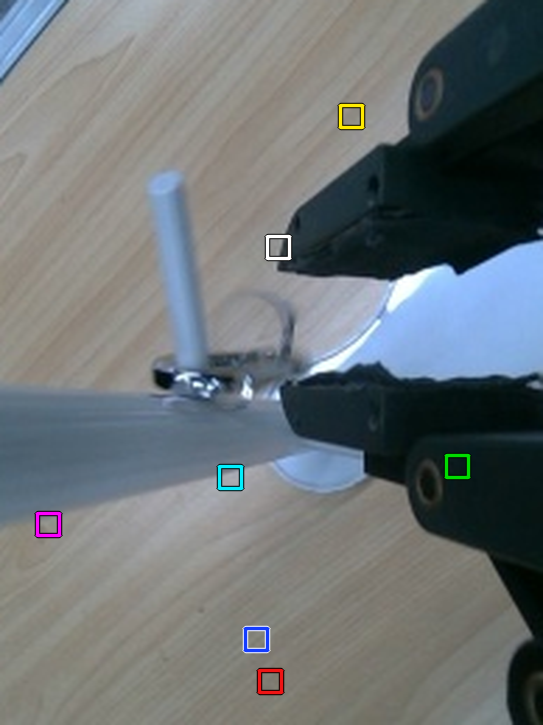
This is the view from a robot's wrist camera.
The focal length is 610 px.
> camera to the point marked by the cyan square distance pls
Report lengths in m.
The point marked by the cyan square lies at roughly 0.289 meters from the camera.
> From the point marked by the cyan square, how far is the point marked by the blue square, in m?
The point marked by the cyan square and the point marked by the blue square sit about 0.076 meters from each other.
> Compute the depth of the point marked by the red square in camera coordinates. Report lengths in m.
From where the picture was taken, the point marked by the red square is about 0.278 meters away.
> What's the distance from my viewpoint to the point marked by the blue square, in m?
The distance from the camera to the point marked by the blue square is 0.281 meters.
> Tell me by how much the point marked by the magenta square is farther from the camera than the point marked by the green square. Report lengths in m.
The range offset of the point marked by the magenta square beyond the point marked by the green square is 0.255 meters.
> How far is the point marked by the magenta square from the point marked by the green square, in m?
The vector from the point marked by the magenta square to the point marked by the green square has a length of 0.298 meters.
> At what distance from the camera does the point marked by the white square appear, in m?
The depth of the point marked by the white square is 0.288 meters.
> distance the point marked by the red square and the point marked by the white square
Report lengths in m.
The 3D distance between the point marked by the red square and the point marked by the white square comes to 0.202 meters.
